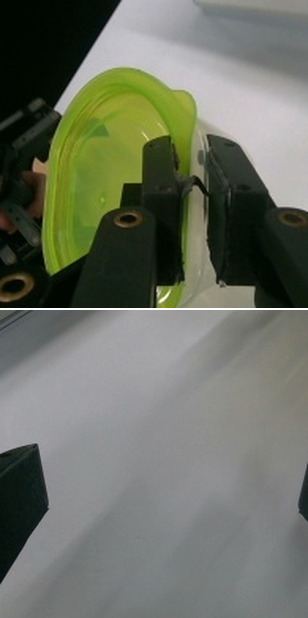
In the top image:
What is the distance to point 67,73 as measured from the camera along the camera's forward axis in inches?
48.19

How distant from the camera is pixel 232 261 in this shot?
0.271 ft

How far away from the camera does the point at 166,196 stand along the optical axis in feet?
0.267

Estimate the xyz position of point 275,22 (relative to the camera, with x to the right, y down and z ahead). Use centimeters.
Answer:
(9.3, -10.0, 25.8)

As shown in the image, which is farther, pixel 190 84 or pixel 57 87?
pixel 57 87

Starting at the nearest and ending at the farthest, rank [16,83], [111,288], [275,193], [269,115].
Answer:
[111,288] < [275,193] < [269,115] < [16,83]

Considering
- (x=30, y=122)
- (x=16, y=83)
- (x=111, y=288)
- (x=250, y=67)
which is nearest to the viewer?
(x=111, y=288)

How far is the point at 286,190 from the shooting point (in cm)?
20.4

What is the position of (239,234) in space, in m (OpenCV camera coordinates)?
(0.020, 0.019, 0.081)

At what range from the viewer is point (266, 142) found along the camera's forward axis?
226 millimetres

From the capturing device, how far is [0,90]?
1149 mm

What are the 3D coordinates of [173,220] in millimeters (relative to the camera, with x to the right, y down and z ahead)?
(5, 16, 82)

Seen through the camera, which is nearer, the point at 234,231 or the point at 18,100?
the point at 234,231

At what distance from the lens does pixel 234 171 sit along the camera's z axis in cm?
8.9

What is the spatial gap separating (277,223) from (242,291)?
147mm

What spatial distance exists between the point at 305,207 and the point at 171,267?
5.34 inches

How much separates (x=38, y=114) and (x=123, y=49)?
16.8 cm

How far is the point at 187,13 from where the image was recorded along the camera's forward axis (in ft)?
1.156

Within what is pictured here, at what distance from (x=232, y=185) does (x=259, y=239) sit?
0.045ft

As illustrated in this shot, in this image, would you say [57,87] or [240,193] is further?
[57,87]

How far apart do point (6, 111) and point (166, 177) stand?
1227mm

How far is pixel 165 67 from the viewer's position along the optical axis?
0.343m

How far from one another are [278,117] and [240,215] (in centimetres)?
16.3
